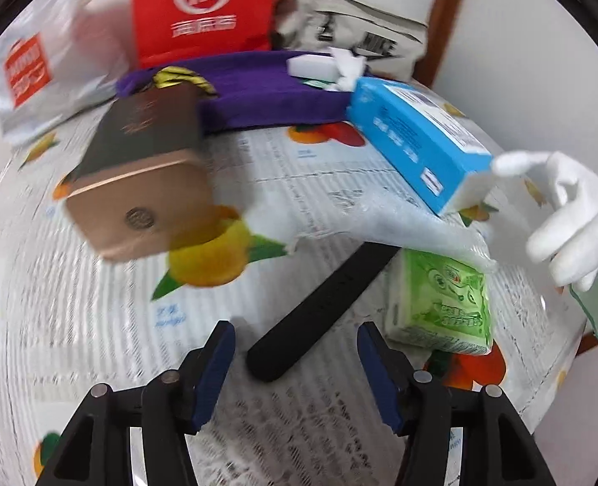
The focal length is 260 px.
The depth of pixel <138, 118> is 0.123 m.
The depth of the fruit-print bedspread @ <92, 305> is 0.113 m.
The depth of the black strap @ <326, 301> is 0.135 m.
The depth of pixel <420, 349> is 0.128 m.
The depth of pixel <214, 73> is 0.314 m.
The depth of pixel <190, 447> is 0.083 m.
